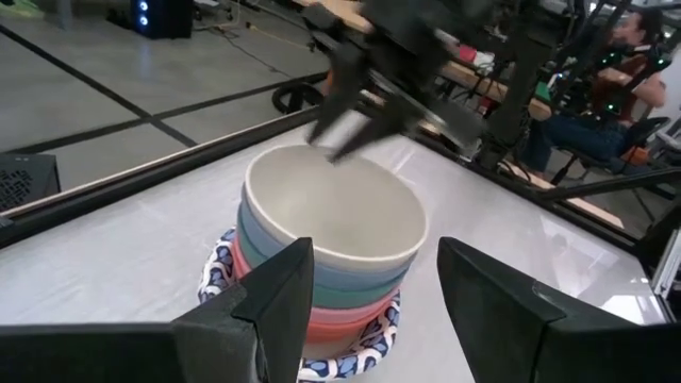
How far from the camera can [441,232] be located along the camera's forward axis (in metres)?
0.577

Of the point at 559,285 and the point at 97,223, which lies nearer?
the point at 97,223

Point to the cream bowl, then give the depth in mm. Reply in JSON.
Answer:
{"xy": [332, 209], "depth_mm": 309}

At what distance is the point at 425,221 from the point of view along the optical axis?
0.256m

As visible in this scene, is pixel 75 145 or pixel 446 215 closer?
pixel 446 215

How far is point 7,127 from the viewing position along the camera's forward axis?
160.7cm

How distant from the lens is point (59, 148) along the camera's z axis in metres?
1.609

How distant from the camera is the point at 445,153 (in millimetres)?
845

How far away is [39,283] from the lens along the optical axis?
0.968 ft

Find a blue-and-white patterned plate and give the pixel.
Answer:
(220, 279)

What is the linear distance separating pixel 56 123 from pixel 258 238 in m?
2.110

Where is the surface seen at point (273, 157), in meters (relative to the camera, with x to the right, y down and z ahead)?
(-0.055, -0.029, 0.272)

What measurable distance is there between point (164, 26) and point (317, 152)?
344.2 cm

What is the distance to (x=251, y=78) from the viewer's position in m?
3.094

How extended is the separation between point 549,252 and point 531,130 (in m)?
1.776

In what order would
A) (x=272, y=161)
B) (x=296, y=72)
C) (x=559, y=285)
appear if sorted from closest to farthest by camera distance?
(x=272, y=161), (x=559, y=285), (x=296, y=72)

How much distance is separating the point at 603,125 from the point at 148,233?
7.666ft

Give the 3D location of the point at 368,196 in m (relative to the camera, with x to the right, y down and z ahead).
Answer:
(0.022, 0.001, 0.305)

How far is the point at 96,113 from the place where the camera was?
6.304ft
